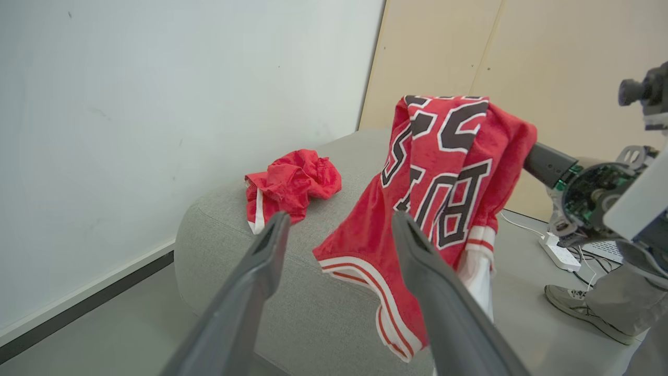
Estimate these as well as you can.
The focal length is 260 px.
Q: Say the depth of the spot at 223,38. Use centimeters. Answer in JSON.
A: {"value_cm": 63.2}
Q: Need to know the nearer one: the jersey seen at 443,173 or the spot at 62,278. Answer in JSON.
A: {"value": "jersey seen at 443,173"}
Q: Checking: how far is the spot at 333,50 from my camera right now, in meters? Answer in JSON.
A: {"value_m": 1.112}
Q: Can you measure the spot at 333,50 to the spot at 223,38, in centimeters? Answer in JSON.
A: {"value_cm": 60.8}
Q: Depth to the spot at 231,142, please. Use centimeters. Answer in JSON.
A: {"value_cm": 78.6}
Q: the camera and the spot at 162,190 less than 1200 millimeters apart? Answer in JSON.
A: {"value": true}
